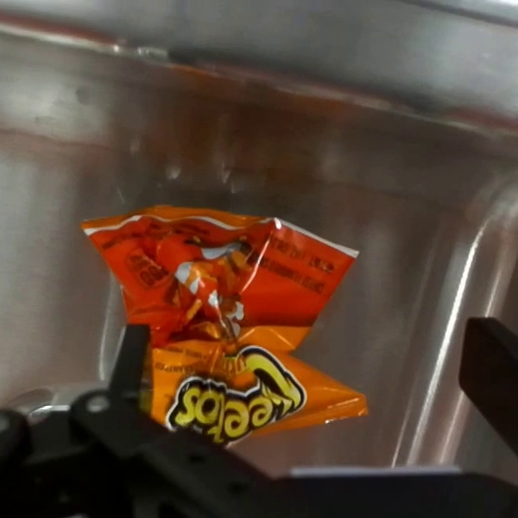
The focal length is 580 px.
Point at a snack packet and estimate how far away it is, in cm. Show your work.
Position in the image: (229, 277)
Edge pixels: (213, 210), (260, 430)
Span in pixels = sqrt((260 - 213)^2 + (430 - 210)^2) = 225 px
Actual span: about 9.1 cm
Distance from the camera = focal length * actual span / span in pixels = 580 * 9.1 / 225 = 23.5 cm
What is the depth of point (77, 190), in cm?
26.6
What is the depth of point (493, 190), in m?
0.243
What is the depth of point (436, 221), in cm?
25.9
